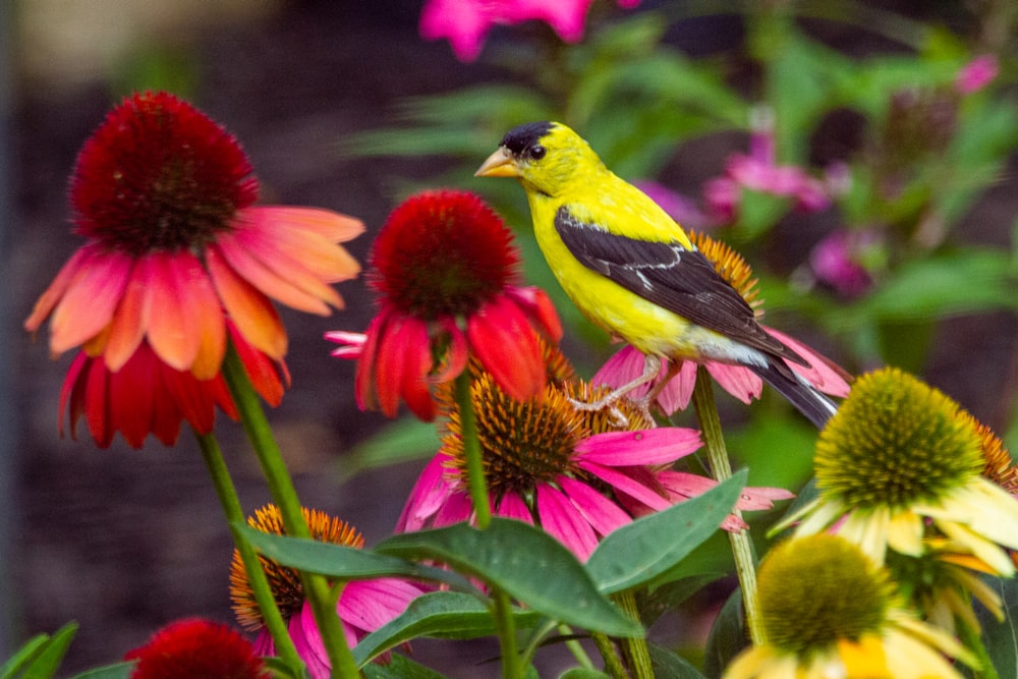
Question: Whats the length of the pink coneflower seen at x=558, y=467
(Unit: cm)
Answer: 11.0 cm

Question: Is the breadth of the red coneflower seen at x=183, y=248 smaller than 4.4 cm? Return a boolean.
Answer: false

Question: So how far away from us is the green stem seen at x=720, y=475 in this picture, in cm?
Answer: 53.4 cm

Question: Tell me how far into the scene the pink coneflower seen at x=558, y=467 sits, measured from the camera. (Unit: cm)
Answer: 54.9 cm

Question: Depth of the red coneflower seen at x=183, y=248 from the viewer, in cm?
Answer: 47.4 cm

